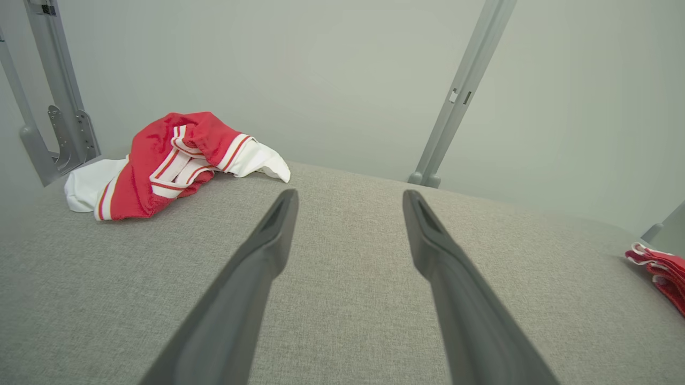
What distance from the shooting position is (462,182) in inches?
31.02

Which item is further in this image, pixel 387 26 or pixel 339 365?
pixel 387 26

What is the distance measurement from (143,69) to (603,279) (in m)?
0.975

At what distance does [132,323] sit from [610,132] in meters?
1.085

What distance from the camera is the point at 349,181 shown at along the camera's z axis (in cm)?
42.0

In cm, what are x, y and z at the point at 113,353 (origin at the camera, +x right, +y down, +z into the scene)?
(-16.1, 11.9, 17.0)

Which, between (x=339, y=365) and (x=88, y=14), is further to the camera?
(x=88, y=14)

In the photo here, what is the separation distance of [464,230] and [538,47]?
528mm

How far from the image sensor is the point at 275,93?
632 mm

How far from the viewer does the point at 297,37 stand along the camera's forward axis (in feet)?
1.868

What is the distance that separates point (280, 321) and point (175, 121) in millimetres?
272

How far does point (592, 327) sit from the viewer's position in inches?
11.30

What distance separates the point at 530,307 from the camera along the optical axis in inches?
11.28

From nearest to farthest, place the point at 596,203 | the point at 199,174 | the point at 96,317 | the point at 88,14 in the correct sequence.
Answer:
the point at 96,317
the point at 199,174
the point at 88,14
the point at 596,203

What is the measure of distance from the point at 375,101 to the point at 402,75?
0.286 feet

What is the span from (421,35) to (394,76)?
0.338 feet

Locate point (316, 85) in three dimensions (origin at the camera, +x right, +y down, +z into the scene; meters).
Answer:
(-0.066, -0.237, 0.625)

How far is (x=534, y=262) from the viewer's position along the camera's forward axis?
14.10 inches

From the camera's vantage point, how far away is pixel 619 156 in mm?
749

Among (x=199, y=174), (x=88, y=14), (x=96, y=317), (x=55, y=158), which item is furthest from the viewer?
(x=55, y=158)

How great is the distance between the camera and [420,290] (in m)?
0.268

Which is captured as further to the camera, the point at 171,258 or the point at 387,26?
the point at 387,26

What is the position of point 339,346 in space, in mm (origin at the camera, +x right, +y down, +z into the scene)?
(-4, 132, 208)
